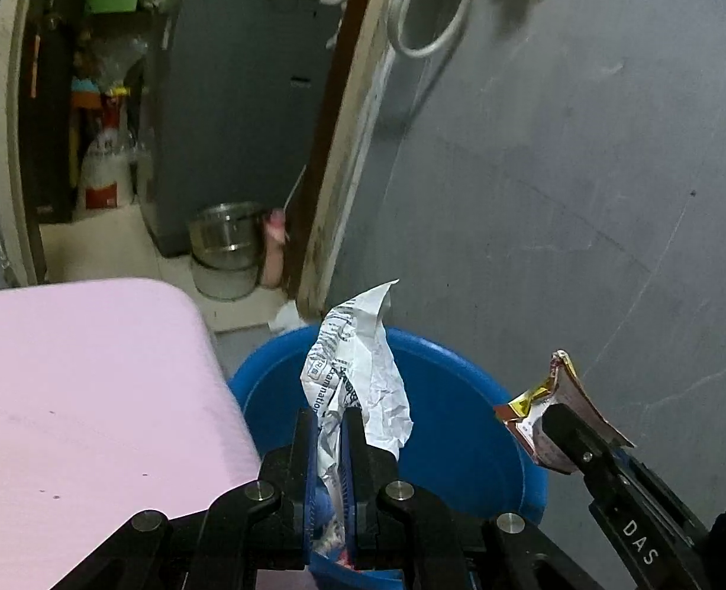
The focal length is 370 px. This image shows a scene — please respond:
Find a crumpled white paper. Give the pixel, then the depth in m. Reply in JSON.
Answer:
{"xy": [370, 377], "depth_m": 0.137}

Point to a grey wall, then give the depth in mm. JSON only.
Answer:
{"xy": [588, 164], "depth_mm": 471}

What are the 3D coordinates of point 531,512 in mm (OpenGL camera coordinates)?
(134, -160, -218)

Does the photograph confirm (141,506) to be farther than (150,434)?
No

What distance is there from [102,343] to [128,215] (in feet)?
4.439

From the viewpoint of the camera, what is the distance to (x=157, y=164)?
0.864 metres

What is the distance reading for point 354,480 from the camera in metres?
0.078

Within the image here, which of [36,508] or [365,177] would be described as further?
[365,177]

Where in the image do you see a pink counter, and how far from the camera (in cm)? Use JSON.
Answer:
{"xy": [56, 401], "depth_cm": 12.3}

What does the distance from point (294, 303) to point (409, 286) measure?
34.0cm

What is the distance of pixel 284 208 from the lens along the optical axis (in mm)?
1126

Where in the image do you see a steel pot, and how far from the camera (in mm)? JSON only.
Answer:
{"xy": [224, 236], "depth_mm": 871}

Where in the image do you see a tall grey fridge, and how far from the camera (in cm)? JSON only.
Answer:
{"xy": [239, 105], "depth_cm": 88.5}

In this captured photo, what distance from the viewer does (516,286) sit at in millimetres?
616

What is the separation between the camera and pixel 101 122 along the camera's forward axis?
104.5cm

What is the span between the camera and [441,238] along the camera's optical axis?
74.9cm

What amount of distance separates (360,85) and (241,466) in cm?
75.6

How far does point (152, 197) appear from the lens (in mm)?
959

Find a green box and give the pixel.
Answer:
(112, 0)

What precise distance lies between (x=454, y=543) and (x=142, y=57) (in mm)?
1646

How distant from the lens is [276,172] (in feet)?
3.561

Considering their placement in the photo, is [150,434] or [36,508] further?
[150,434]

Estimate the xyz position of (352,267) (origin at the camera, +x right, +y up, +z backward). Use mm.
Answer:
(-28, 74, -967)
